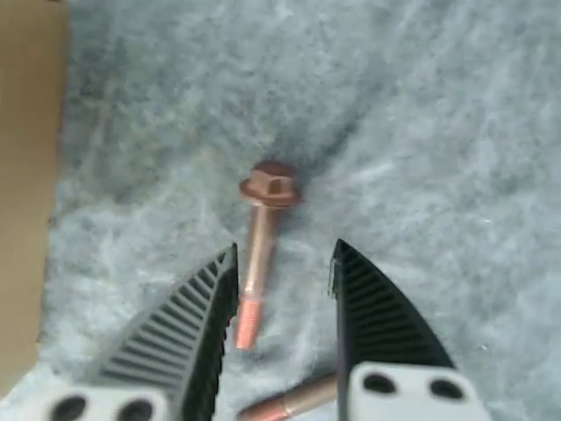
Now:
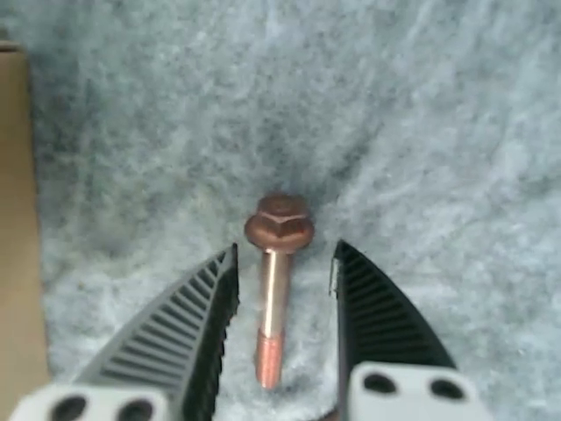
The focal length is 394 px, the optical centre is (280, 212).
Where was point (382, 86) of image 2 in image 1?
[373, 74]
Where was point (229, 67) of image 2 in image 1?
[241, 40]
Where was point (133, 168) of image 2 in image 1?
[148, 120]
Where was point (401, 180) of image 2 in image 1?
[382, 162]
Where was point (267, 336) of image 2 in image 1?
[248, 296]
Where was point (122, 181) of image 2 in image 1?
[137, 131]
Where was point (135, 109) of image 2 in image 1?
[157, 66]
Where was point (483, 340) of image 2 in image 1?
[449, 330]
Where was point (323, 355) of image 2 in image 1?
[299, 326]
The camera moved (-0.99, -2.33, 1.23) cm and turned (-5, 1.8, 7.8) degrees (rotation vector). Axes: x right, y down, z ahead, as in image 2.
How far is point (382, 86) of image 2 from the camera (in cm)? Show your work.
Match in image 1: (373, 74)
Lens distortion: small
Corrected for the turn = (373, 74) rotated by (5, -1.8, -7.8) degrees = (341, 24)
Shift in y = 24 − 86 = -62 px
Pixels from centre = 24 − 212 = -188 px
Depth = (focal length × move down − pixels from centre × move ahead) ÷ shift = (394 × (-2.33) − (-188) × 1.23) ÷ (-62) = (-918.02 − (-231.24)) ÷ (-62) = -686.78 ÷ (-62) = 11.1 cm
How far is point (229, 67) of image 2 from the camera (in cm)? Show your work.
Match in image 1: (241, 40)
Lens distortion: small
Corrected for the turn = (241, 40) rotated by (5, -1.8, -7.8) degrees = (200, 5)
Shift in y = 5 − 67 = -62 px
Pixels from centre = 5 − 212 = -207 px
Depth = (focal length × move down − pixels from centre × move ahead) ÷ shift = (394 × (-2.33) − (-207) × 1.23) ÷ (-62) = (-918.02 − (-254.61)) ÷ (-62) = -663.41 ÷ (-62) = 10.7 cm
